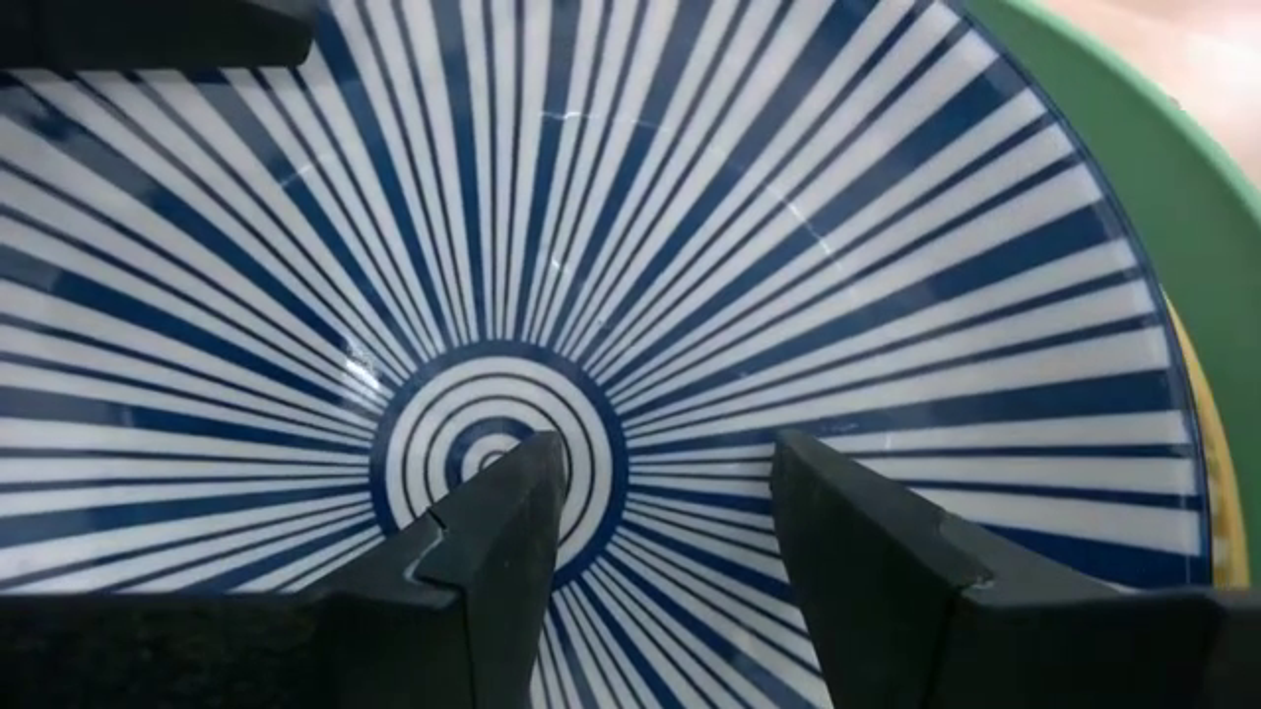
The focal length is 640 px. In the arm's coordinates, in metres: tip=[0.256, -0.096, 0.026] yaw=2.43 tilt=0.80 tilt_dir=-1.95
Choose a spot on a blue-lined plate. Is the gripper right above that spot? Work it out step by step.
Blue-lined plate: pixel (663, 227)
Spot straight below the gripper: (691, 463)
Gap right in the image: about -0.001 m
Gap up in the image: about 0.043 m
Image right, in the arm's axes = (cos(yaw), sin(yaw)) = (cos(2.43), sin(2.43)) = (-0.757, 0.653)
Image up, in the arm's axes = (-sin(yaw), cos(yaw)) = (-0.653, -0.757)
Move = gap right * image right + gap up * image up = -0.001 * (-0.757, 0.653) + 0.043 * (-0.653, -0.757) = (-0.027, -0.033) m
New position = tip + move = (0.256, -0.096) + (-0.027, -0.033) = (0.229, -0.129) m
Distance to move = sqrt((-0.027)^2 + (-0.033)^2) = 0.043 m
Lined up (within 0.02 m)? 0.043 >= 0.02, so no
